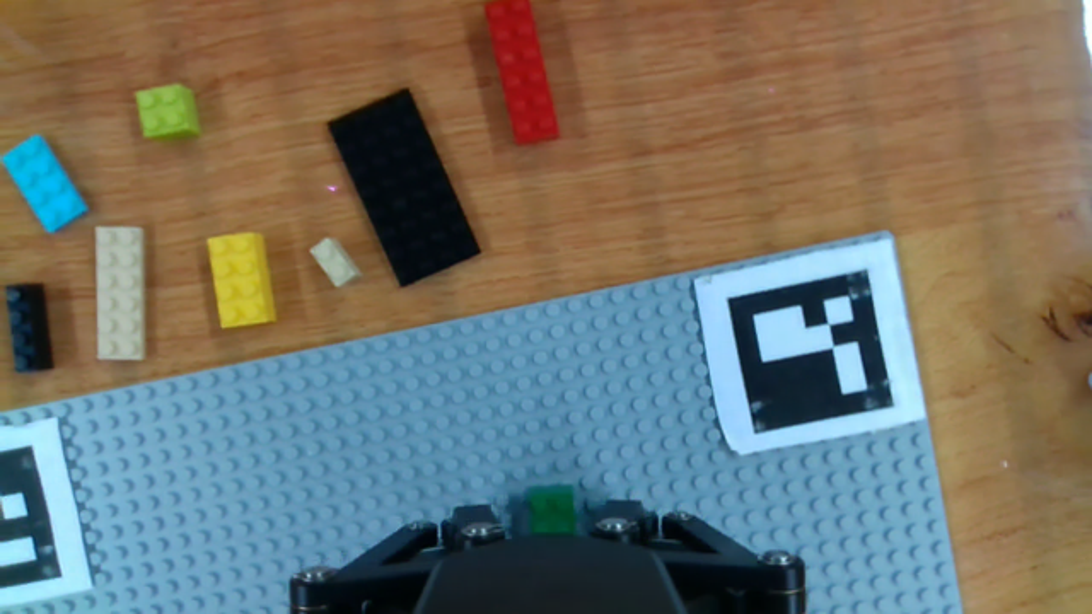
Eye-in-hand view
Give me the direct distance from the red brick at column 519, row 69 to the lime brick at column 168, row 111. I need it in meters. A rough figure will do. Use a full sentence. The red brick at column 519, row 69 and the lime brick at column 168, row 111 are 0.12 m apart.
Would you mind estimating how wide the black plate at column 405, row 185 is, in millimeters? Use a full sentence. Width-wise, the black plate at column 405, row 185 comes in at 31 mm.
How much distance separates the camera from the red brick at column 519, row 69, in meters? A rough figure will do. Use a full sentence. The red brick at column 519, row 69 sits 0.27 m from the camera.
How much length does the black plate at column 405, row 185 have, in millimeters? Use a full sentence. The overall length of the black plate at column 405, row 185 works out to 64 mm.
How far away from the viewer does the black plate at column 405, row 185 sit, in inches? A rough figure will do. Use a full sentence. The estimated depth of the black plate at column 405, row 185 from the camera is 11 in.
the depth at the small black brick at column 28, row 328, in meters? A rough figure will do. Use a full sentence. In camera coordinates, the small black brick at column 28, row 328 has a depth of 0.28 m.
